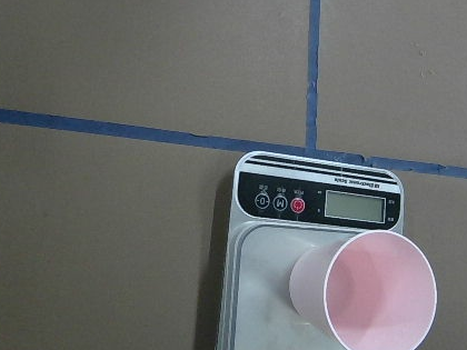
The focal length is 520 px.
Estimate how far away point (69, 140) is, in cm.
37.7
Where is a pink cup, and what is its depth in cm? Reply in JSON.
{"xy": [365, 287], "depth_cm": 37.9}
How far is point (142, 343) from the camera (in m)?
0.374
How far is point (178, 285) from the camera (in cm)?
38.8
